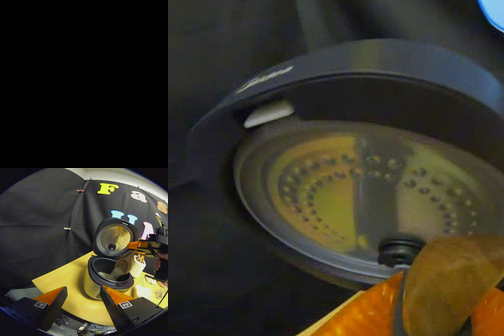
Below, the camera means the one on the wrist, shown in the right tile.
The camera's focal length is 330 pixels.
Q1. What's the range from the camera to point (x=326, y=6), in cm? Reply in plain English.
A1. The distance from the camera to point (x=326, y=6) is 74cm.

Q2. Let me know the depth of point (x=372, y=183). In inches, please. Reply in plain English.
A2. Along the camera's viewing axis, point (x=372, y=183) is 8in out.

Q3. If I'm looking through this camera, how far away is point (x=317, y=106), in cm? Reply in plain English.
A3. From where the picture was taken, point (x=317, y=106) is about 14cm away.

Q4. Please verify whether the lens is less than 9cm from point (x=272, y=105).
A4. no

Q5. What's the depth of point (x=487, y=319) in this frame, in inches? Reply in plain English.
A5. The range from the camera to point (x=487, y=319) is 4in.

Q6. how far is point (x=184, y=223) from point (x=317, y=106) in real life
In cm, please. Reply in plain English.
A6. A straight line from point (x=317, y=106) to point (x=184, y=223) would be 88cm long.

